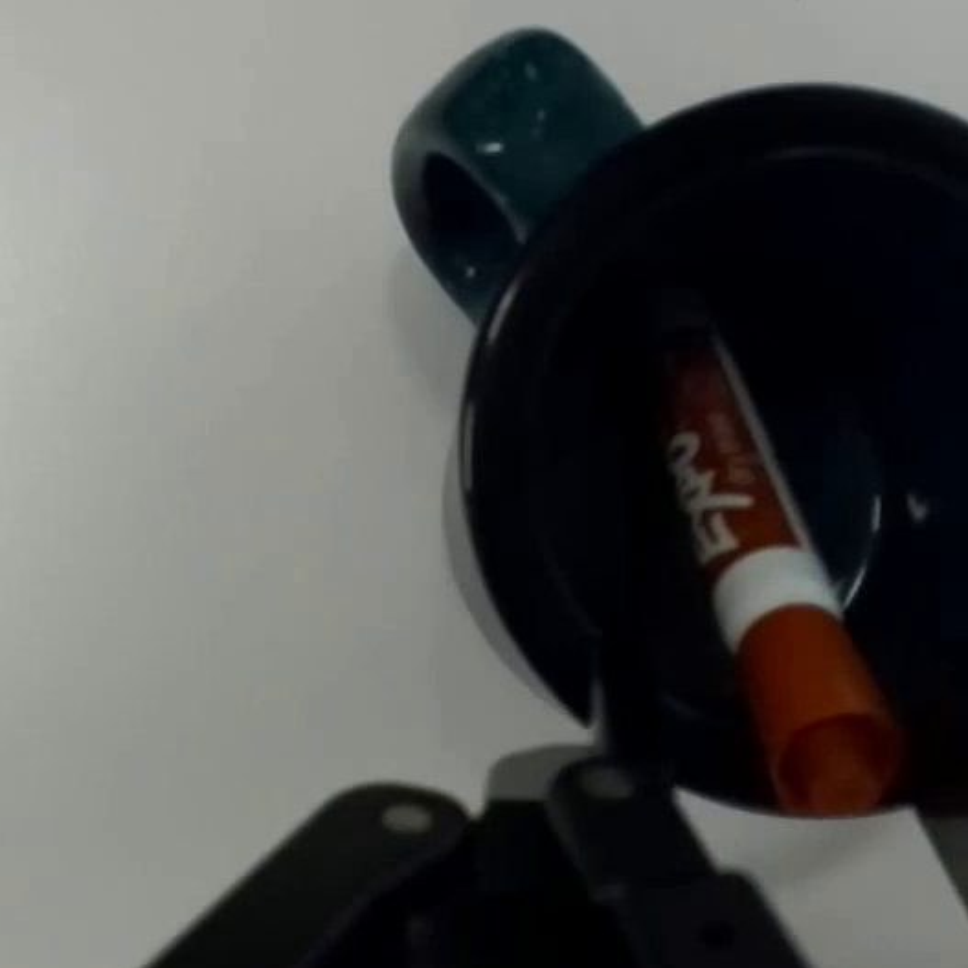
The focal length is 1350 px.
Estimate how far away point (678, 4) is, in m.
0.285
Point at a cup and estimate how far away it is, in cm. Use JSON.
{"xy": [900, 270], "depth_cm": 22.1}
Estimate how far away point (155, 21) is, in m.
0.268
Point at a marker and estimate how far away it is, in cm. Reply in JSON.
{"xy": [810, 693], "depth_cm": 17.4}
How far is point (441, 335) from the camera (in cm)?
27.4
